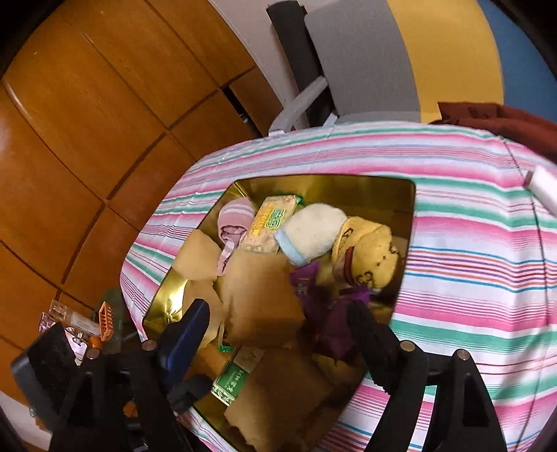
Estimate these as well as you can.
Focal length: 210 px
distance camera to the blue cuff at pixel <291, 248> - 0.214 meters
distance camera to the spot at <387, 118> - 0.632 meters
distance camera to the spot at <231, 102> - 0.934 meters
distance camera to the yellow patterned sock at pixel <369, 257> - 0.151 meters
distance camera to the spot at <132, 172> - 0.650 meters
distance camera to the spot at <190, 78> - 0.721 meters
